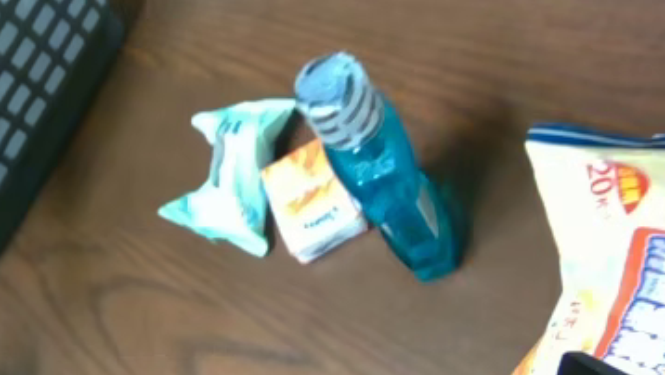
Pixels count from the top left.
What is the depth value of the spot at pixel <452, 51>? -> Close to 456 millimetres.
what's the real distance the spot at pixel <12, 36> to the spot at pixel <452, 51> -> About 362 millimetres, straight-line.
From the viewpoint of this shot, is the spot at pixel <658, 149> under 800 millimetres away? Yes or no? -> Yes
